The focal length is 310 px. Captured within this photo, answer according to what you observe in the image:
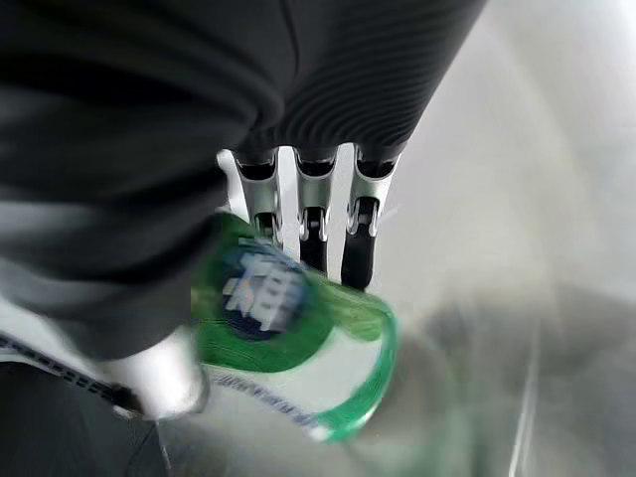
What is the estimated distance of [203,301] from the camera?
0.093m

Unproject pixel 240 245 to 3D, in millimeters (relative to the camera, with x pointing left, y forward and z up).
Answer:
(20, 99, 2)

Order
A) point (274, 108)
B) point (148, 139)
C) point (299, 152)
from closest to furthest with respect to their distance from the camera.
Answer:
point (148, 139), point (274, 108), point (299, 152)

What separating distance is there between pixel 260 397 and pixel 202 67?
8.1 centimetres

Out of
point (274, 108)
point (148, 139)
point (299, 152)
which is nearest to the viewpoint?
point (148, 139)

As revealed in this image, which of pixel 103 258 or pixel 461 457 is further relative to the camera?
pixel 461 457

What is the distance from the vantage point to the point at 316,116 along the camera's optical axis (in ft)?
0.256

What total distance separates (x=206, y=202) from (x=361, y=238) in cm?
10.0

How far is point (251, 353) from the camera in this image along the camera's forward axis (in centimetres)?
8.8

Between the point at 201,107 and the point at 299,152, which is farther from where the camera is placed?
the point at 299,152

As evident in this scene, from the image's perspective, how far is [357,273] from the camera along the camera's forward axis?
0.533 ft

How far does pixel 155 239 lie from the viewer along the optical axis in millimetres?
54

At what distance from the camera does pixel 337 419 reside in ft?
0.289

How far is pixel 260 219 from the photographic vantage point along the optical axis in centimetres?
15.4

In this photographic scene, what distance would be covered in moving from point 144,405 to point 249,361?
0.089ft

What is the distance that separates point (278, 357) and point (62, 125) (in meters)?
0.070

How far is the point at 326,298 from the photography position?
92 millimetres

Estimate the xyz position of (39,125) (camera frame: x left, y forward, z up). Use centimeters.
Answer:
(3.4, 4.0, 1.7)

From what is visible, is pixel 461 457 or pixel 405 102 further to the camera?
pixel 461 457

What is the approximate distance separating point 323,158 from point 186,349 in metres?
0.072

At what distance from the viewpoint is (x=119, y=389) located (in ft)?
0.233

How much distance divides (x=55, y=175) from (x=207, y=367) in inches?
2.46

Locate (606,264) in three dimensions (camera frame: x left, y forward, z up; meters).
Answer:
(-0.209, 0.214, -0.008)
